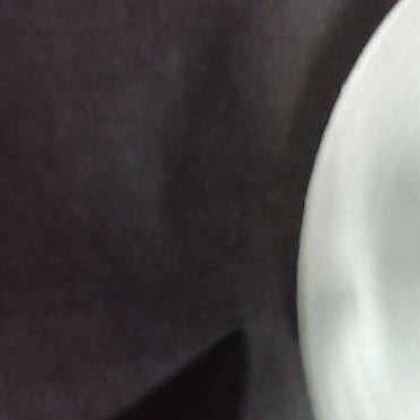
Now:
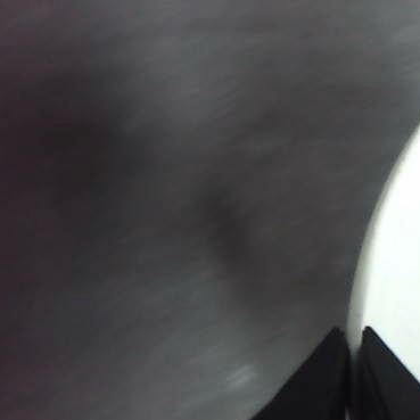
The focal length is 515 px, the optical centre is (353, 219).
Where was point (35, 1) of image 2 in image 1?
out of view
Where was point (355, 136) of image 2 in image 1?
out of view
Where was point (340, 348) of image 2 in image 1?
on the gripper
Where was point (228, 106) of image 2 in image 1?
out of view
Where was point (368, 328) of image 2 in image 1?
on the gripper
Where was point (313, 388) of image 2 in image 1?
on the gripper
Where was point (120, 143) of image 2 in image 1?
out of view
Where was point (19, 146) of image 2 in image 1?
out of view
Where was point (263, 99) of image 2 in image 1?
out of view
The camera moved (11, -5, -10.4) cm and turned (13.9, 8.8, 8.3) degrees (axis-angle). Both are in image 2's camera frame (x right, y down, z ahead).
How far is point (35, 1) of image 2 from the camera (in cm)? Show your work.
Same point in image 1: out of view, so can't triangulate
Depth by eye ≈ 28.7 cm
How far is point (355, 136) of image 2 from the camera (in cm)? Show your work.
Same point in image 1: out of view, so can't triangulate
Depth by eye ≈ 35.8 cm
